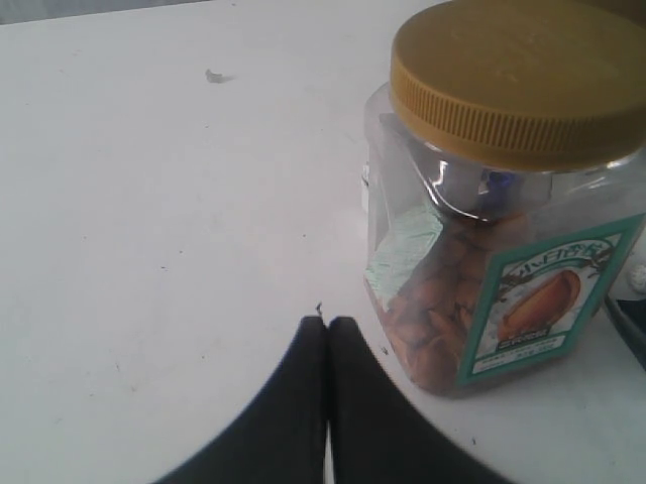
Of the spot at [318, 177] and the spot at [160, 82], nearest the camera position is the spot at [318, 177].
From where the picture was taken, the spot at [472, 289] is about 7.4 inches away.
In camera coordinates, the spot at [256, 117] has a depth of 17.2 inches.
The estimated depth of the spot at [627, 450] from the camera is 8.8 inches.
Between the spot at [354, 195] and the spot at [565, 402], the object deeper in the scene is the spot at [354, 195].
The spot at [318, 177] lies at a distance from the spot at [354, 195] of about 1.3 inches.
